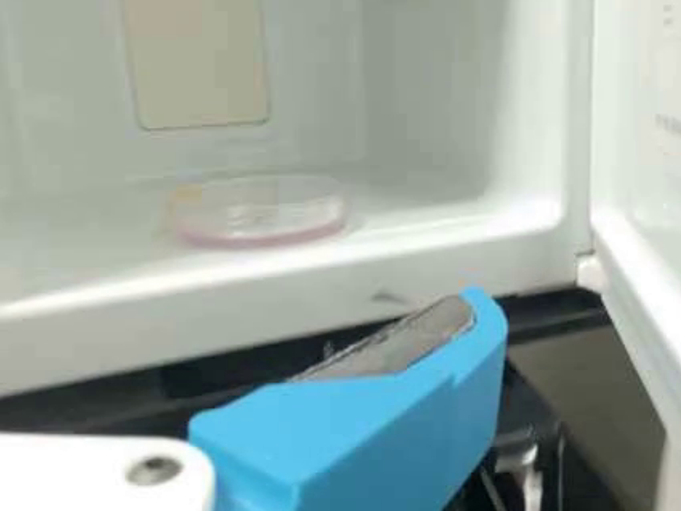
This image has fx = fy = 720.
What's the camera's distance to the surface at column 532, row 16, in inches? Approximately 14.0 in
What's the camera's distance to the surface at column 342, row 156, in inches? Approximately 22.6 in
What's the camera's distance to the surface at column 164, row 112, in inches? Approximately 20.8 in
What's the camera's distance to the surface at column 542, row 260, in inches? Approximately 14.2 in
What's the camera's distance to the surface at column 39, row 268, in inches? Approximately 13.4 in
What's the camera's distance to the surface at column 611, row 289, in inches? Approximately 13.0 in
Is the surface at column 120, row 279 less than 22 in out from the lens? Yes
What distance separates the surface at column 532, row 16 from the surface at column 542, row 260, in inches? Approximately 4.8 in
